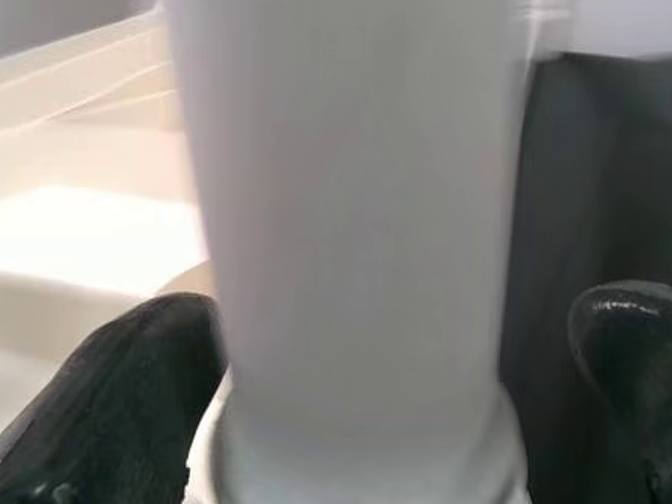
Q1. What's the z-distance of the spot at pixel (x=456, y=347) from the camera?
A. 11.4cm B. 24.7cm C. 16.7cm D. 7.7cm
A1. D.

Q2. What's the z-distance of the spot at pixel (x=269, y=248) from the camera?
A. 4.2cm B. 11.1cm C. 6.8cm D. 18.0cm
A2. C.

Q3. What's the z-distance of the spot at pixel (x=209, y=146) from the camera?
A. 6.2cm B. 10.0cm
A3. A.

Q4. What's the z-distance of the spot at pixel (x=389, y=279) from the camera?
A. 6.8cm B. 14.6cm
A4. A.

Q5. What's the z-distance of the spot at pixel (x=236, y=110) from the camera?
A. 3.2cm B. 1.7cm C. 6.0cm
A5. C.

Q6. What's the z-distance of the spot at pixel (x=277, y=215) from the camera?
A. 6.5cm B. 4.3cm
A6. A.

